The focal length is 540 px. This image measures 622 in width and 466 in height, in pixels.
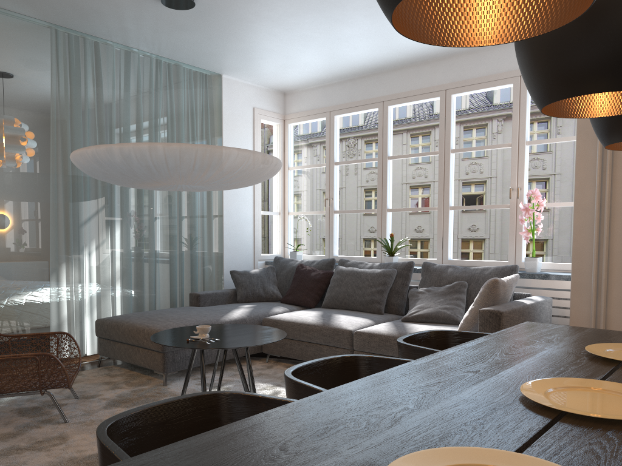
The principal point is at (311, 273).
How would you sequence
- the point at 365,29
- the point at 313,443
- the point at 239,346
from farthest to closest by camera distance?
1. the point at 365,29
2. the point at 239,346
3. the point at 313,443

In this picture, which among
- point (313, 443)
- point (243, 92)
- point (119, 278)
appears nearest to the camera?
point (313, 443)

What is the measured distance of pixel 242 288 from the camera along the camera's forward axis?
210 inches

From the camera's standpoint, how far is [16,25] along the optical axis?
4.09 m

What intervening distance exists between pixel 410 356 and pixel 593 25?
1315 millimetres

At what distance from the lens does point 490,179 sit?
58515mm

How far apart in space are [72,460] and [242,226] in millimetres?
3638

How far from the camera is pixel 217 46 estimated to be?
15.7 ft

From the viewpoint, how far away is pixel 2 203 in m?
4.07

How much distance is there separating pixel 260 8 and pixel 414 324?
2.62 meters

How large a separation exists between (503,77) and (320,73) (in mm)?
1853

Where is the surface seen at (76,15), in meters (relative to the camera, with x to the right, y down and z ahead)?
(-1.80, -1.99, 4.13)

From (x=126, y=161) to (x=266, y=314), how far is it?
193 centimetres

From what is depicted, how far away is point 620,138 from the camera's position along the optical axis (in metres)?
1.77

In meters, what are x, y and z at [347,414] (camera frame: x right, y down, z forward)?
(0.08, 0.33, 1.26)

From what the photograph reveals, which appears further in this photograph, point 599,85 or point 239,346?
point 239,346

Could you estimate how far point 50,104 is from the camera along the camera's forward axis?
4.31 metres

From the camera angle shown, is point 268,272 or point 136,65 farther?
point 268,272

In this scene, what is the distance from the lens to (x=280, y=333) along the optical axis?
3455 millimetres

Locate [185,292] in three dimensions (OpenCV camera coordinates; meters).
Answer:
(-1.26, 0.20, 5.40)

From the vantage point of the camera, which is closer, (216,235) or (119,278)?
(119,278)

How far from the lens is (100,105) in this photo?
462cm

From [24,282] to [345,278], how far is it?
2.66 m
